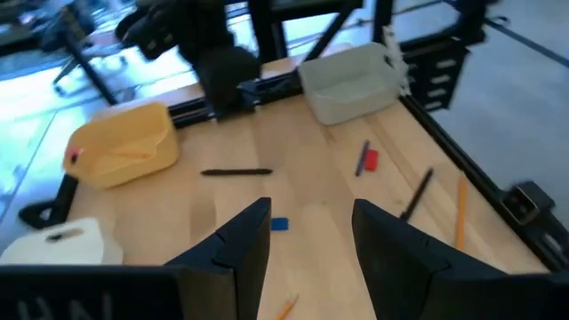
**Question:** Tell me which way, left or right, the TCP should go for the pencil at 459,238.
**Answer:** right

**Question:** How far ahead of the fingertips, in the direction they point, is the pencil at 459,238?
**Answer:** 25.2 centimetres

